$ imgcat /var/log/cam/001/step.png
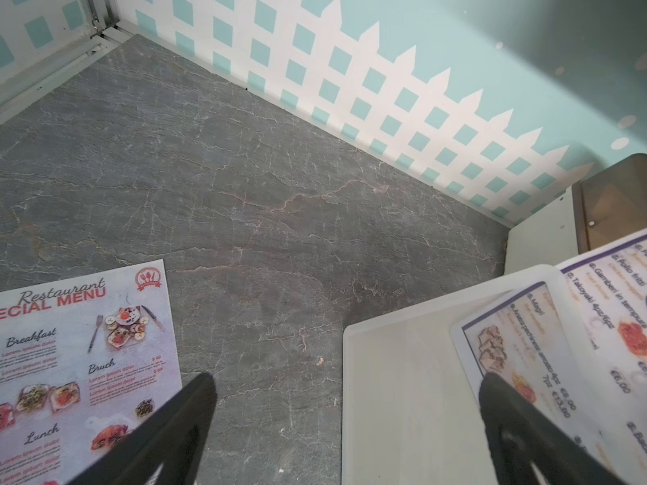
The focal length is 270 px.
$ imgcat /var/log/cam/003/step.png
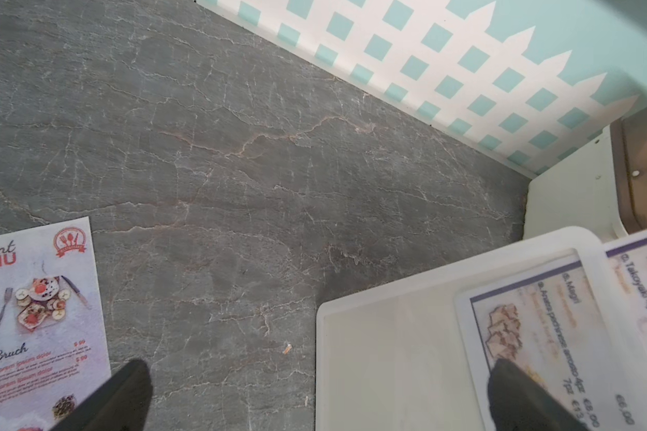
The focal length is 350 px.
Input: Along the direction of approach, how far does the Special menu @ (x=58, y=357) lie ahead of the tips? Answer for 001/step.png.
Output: 91 millimeters
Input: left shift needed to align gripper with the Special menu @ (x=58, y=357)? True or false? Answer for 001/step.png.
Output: true
